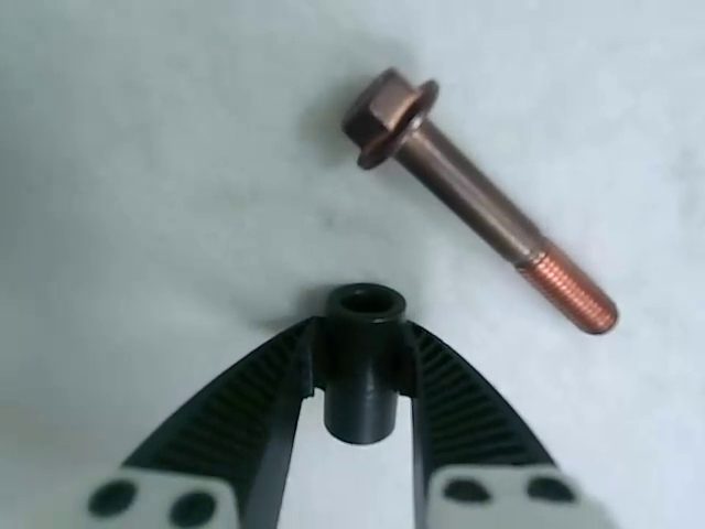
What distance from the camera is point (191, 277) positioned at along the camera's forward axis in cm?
13.6

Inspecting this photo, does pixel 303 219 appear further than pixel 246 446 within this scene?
Yes

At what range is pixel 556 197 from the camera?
123 millimetres

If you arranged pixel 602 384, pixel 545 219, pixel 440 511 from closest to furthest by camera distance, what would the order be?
pixel 440 511 < pixel 545 219 < pixel 602 384

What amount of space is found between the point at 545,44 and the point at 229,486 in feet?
0.35

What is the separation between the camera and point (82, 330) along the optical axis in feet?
0.47

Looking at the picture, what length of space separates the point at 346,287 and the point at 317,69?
0.06m

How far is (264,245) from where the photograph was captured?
0.433 feet

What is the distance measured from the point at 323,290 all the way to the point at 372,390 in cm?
3.0

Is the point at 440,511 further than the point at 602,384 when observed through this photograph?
No

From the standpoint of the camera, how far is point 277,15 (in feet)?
0.36

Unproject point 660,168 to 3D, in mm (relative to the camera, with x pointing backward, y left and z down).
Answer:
(-119, -71, -23)

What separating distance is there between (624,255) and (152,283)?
0.13 meters

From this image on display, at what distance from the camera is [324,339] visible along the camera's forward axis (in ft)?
0.42

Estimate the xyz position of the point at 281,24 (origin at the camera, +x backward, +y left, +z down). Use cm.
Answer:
(-11.0, 1.8, -5.3)

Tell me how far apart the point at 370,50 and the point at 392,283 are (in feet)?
0.19

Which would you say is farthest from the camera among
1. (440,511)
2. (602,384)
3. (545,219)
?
(602,384)

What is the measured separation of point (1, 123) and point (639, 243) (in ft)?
0.53

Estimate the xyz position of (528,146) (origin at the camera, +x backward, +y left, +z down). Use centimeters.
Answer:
(-11.8, -3.9, -2.8)

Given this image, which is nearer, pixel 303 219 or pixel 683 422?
pixel 303 219

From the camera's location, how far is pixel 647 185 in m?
0.12

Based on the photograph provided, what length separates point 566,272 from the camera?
0.406 ft

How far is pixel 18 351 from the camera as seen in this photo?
147 millimetres
